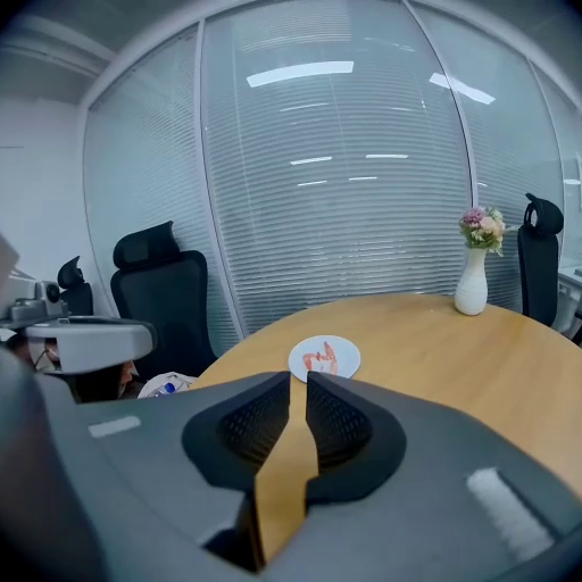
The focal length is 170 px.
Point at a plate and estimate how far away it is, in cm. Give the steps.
Pixel: (325, 358)
Edge pixels: (287, 361), (360, 354)
Size in the image = sqrt((360 - 287)^2 + (361 - 354)^2) = 73 px
Actual size: about 15.5 cm
Distance from the camera = focal length * actual size / size in the image = 170 * 15.5 / 73 = 36.1 cm
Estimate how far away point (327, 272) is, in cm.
66.2
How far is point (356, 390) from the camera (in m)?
0.077
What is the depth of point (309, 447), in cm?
18.4
